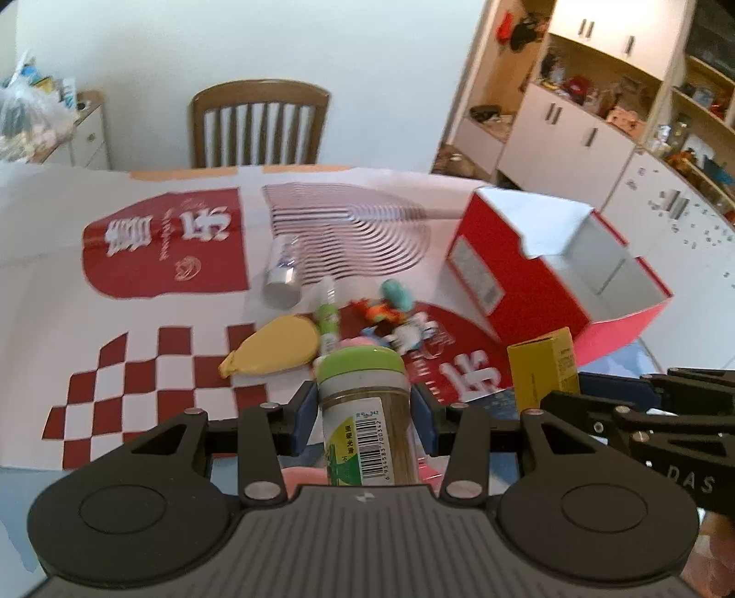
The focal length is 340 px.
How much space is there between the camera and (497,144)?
246.3 centimetres

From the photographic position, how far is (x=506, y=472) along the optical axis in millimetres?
260

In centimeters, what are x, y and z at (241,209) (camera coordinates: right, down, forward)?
(-15.5, -12.4, 40.6)

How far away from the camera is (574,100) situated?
185.7 centimetres

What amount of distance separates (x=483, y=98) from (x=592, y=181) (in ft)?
4.881

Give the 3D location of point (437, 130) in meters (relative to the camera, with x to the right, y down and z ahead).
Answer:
(0.309, -0.736, 1.288)

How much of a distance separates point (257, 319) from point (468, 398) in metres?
0.213

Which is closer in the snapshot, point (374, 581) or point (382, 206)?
point (374, 581)

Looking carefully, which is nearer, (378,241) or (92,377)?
(92,377)

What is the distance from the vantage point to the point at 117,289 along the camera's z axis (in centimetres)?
29.9

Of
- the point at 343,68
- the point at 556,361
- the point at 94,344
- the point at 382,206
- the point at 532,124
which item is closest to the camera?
the point at 556,361

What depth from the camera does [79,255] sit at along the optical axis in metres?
0.313

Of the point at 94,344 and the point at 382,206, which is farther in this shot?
the point at 382,206

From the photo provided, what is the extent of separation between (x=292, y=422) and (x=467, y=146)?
3236 millimetres

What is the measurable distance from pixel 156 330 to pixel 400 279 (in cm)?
27.1

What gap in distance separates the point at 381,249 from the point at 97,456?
0.383 metres

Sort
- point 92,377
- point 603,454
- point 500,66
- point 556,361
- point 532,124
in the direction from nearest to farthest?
point 603,454, point 556,361, point 92,377, point 532,124, point 500,66

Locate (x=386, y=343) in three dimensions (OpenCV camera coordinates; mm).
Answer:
(21, 33, 311)

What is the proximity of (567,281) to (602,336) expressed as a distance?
0.225m

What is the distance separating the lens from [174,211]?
0.387 metres

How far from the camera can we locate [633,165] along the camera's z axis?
142.9 centimetres

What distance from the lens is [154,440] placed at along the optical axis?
0.073 meters

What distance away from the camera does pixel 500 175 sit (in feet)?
8.449
